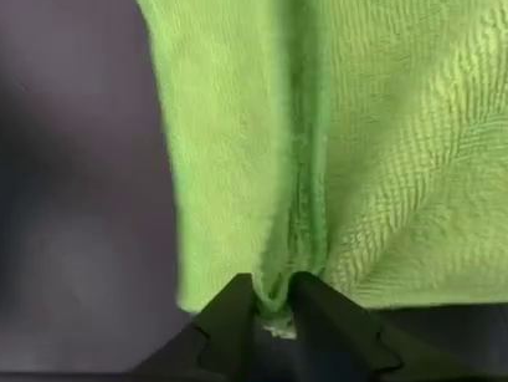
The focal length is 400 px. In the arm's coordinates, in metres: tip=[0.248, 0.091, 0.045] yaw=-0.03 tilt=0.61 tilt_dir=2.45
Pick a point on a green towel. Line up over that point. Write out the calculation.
Green towel: at (368, 88)
Going straight down, the gripper lands at: (326, 269)
Gap right in the image ≈ 0.017 m
Gap up in the image ≈ 0.065 m
Image right, in the arm's axes = (cos(yaw), sin(yaw)) = (cos(-0.03), sin(-0.03)) = (1.000, -0.030)
Image up, in the arm's axes = (-sin(yaw), cos(yaw)) = (0.030, 1.000)
Move = gap right × image right + gap up × image up = 0.017 × (1.000, -0.030) + 0.065 × (0.030, 1.000) = (0.019, 0.064) m
Goal = tip + move = (0.248, 0.091) + (0.019, 0.064) = (0.267, 0.155) m
Length of the move = √(0.019² + 0.064²) = 0.067 m
Lined up to begin with (within 0.02 m)? 0.067 ≥ 0.02, so no
